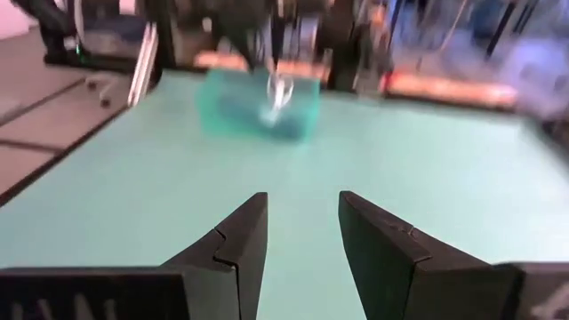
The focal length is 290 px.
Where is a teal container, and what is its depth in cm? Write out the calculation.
Position in the image: (234, 101)
Edge pixels: (195, 98), (319, 108)
Size in the image = sqrt((319 - 195)^2 + (108 - 98)^2) = 124 px
Physical size ≈ 17.9 cm
Distance = focal length * physical size / size in the image = 290 * 17.9 / 124 = 41.9 cm
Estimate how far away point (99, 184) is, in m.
0.345
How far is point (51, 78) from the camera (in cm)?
248.7
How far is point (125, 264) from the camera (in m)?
0.264
